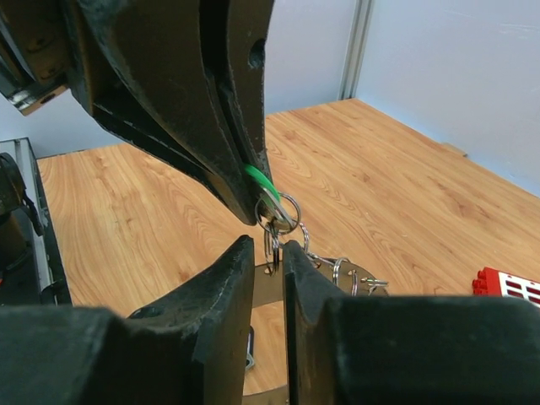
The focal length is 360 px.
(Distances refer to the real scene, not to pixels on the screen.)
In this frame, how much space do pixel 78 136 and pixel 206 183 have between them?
0.626 meters

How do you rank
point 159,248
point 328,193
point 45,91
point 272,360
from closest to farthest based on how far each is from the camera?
1. point 45,91
2. point 272,360
3. point 159,248
4. point 328,193

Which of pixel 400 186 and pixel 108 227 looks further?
pixel 400 186

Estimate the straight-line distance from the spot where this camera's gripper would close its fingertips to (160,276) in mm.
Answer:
306

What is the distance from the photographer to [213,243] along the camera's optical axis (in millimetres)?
467

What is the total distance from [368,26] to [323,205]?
0.529 m

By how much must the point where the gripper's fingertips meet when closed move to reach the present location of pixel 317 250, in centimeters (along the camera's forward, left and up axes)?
(32.6, -6.4, -4.5)

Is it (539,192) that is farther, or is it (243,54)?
(539,192)

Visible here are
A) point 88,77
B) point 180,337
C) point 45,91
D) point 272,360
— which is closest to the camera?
point 180,337

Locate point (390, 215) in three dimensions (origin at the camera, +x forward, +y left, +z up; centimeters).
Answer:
(53.8, -18.1, -2.0)

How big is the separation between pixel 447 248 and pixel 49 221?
1.757 ft

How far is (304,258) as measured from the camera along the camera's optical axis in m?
0.116

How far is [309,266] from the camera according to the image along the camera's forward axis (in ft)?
0.354

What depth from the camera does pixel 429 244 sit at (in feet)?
1.617

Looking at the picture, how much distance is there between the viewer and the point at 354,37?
0.855 meters

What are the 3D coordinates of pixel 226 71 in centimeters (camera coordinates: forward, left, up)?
(9.9, 1.2, 3.6)

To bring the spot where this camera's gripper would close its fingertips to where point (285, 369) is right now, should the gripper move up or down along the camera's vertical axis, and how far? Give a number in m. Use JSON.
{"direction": "down", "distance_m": 0.141}

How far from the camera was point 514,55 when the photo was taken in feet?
1.935

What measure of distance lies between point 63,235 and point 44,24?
44.8 centimetres

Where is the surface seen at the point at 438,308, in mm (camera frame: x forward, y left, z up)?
(33, -16, -10)

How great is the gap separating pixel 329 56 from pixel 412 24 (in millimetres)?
197

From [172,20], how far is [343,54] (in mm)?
895

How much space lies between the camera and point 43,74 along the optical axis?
8.9 centimetres

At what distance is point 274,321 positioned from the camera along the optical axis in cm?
38.2

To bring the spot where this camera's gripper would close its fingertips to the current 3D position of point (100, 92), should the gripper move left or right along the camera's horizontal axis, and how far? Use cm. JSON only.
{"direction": "left", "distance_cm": 5.2}

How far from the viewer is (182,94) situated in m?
0.091

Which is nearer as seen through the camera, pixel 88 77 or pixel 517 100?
pixel 88 77
